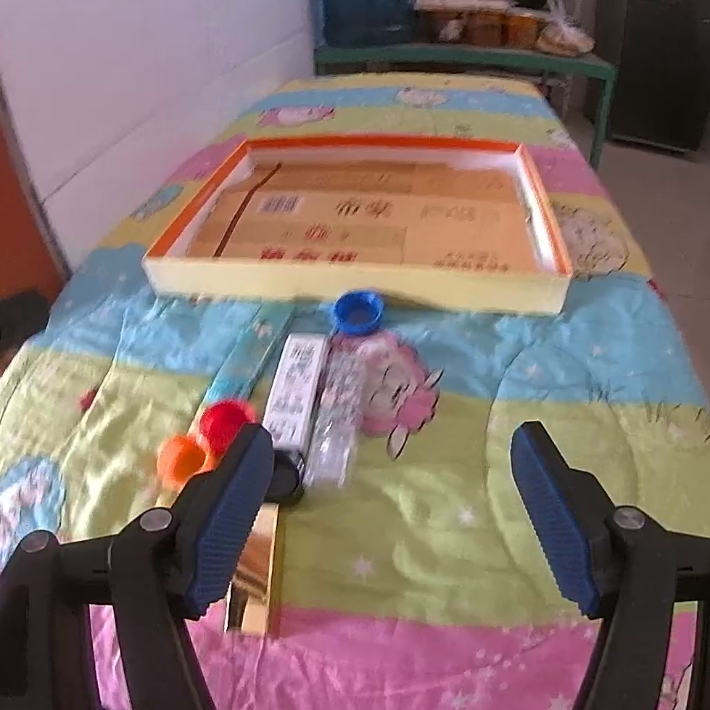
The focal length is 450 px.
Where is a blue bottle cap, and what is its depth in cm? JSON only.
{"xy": [356, 312], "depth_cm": 28.6}
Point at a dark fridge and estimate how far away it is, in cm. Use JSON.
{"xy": [646, 4], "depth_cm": 141.3}
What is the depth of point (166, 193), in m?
0.428
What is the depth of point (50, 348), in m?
0.266
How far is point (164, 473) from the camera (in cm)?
19.7
